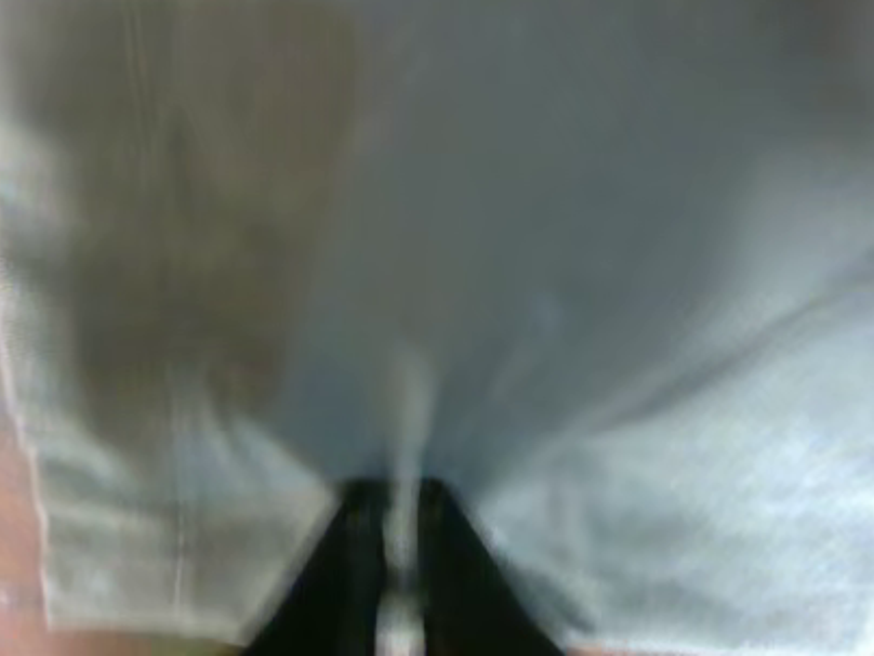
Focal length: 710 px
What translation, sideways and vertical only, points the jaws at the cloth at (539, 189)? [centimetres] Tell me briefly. Translate 1.5 centimetres right and 4.7 centimetres up.
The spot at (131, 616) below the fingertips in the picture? Yes.
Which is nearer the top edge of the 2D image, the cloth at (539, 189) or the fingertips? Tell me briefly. The cloth at (539, 189) is closer to the top edge than the fingertips.
